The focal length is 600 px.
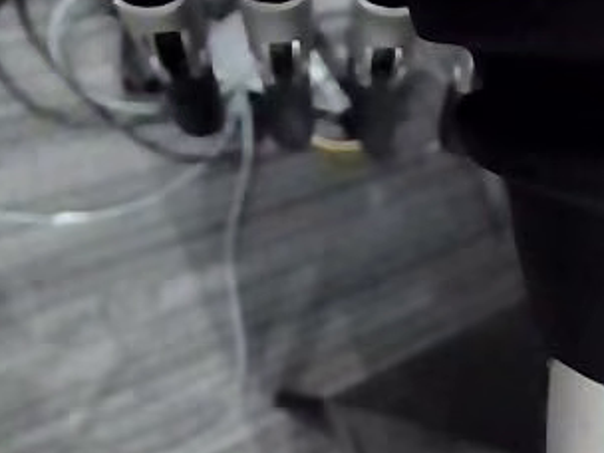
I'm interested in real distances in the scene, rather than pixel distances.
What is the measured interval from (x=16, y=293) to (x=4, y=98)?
198 millimetres

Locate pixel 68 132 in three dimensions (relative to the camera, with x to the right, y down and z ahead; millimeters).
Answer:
(-242, -97, 652)

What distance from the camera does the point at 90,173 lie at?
65.1cm

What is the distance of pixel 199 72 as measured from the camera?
0.16 meters

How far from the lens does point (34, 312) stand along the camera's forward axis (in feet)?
1.99

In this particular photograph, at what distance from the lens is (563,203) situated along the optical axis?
0.242 ft

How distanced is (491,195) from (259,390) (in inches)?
17.31

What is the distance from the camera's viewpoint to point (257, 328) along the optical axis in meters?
0.68

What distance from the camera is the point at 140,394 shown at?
0.62 m

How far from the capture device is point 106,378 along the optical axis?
615mm

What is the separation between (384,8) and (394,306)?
640 millimetres

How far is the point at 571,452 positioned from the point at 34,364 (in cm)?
59.5

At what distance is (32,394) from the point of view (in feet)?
1.93

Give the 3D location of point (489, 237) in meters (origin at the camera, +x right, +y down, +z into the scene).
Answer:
(0.269, 0.016, 0.842)

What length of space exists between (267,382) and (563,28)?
2.128ft

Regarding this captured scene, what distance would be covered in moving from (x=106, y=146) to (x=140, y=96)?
70 millimetres

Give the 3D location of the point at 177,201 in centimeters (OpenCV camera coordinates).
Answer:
(-13.6, -2.6, 67.8)

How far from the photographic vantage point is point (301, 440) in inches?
26.79
